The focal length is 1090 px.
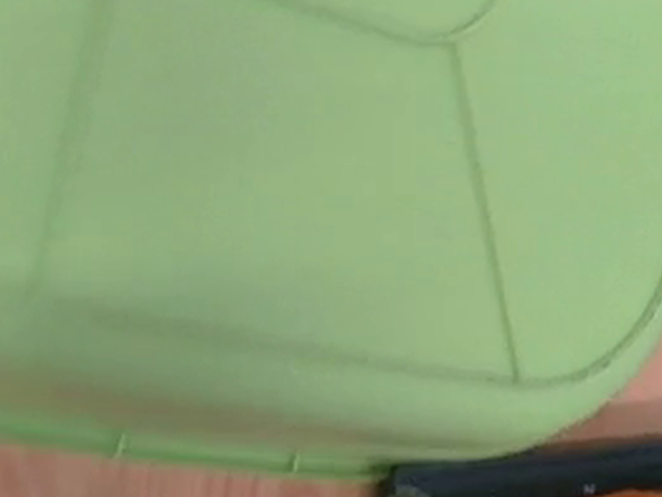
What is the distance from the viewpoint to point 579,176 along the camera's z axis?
245 mm

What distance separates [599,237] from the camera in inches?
9.73

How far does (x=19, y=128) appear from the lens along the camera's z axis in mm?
183

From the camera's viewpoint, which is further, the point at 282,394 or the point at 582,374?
the point at 582,374

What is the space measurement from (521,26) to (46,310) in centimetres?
11.5

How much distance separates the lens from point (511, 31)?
236mm

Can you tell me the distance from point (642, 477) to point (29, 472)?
186 mm

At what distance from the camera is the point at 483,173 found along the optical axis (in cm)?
23.2

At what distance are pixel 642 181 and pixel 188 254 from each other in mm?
108

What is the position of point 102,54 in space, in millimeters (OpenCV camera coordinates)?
(-40, -34, 191)

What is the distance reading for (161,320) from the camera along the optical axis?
19.5 cm

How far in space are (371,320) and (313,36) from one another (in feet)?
0.180

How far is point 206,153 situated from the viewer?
0.201 metres

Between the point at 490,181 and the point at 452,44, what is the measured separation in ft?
0.093

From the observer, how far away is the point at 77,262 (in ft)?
0.617

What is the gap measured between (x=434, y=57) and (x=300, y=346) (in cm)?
6.4

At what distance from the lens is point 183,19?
0.199 m

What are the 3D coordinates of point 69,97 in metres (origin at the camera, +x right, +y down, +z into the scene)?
(-0.045, -0.026, 0.188)

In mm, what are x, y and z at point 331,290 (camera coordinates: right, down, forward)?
(-1, 8, 213)
